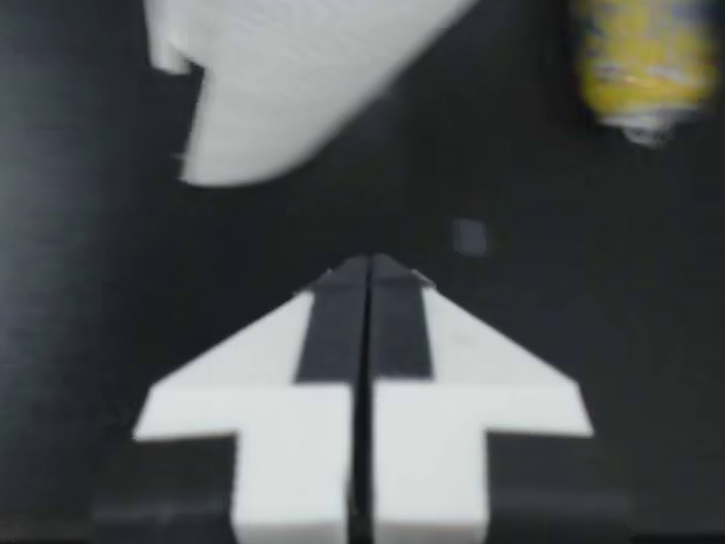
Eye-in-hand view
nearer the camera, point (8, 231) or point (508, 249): point (8, 231)
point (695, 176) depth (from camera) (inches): 18.6
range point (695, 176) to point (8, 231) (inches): 15.7
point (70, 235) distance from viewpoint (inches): 14.3
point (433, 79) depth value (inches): 16.7
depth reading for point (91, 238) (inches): 14.4
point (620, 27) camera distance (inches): 15.6
